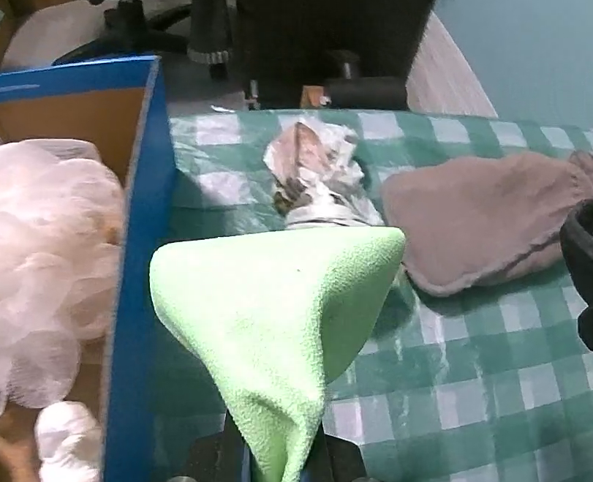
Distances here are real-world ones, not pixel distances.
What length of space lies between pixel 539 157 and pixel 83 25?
176.2cm

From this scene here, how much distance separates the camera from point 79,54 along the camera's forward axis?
4.180 feet

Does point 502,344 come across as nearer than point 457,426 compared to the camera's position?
No

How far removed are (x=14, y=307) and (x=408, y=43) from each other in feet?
3.883

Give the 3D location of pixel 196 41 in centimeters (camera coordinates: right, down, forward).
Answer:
(-27.7, -58.0, 118.3)

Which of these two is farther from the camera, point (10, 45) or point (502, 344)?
point (10, 45)

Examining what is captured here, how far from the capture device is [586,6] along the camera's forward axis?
0.526 meters

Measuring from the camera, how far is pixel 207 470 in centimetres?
8.4

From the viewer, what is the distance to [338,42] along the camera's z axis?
1101 millimetres

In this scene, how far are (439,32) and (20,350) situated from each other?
3.694 feet

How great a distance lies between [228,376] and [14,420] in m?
0.226

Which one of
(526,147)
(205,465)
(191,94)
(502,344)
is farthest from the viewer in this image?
(191,94)

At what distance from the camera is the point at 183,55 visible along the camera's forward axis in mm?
1416

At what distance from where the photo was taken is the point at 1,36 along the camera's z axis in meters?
1.382

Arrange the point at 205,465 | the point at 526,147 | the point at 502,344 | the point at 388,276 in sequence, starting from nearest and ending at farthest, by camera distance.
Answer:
the point at 205,465 → the point at 388,276 → the point at 502,344 → the point at 526,147

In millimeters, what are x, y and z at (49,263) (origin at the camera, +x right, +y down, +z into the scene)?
(-107, 8, 174)

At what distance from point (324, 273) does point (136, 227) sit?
0.124 meters

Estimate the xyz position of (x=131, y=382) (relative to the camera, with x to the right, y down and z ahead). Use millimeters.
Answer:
(-75, 64, 189)

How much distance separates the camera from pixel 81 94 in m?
0.249

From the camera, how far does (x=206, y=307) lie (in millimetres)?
101

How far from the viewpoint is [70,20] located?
1523 millimetres

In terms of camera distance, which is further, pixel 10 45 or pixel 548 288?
pixel 10 45

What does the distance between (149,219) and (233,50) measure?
114.7cm
